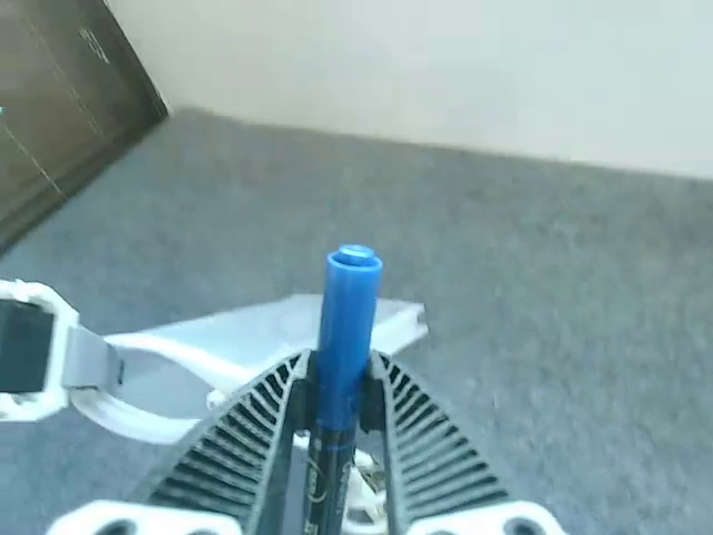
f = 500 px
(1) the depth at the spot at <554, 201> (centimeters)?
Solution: 46.2
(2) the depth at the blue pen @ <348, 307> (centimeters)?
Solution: 11.8
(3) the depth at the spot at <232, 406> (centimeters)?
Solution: 10.3
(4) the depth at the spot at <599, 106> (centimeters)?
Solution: 43.5
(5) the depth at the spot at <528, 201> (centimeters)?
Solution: 46.9
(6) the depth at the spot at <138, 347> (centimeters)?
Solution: 23.7
